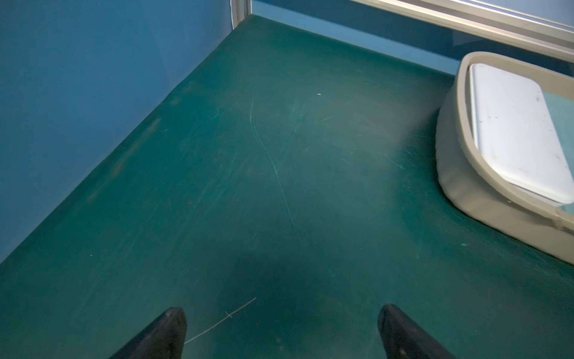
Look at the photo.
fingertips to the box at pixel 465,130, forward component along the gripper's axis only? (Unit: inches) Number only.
5.5

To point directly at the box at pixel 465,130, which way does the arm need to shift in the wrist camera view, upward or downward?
up

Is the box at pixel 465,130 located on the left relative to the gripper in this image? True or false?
false

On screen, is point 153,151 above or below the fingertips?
above

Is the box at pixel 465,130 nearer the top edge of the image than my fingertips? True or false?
true

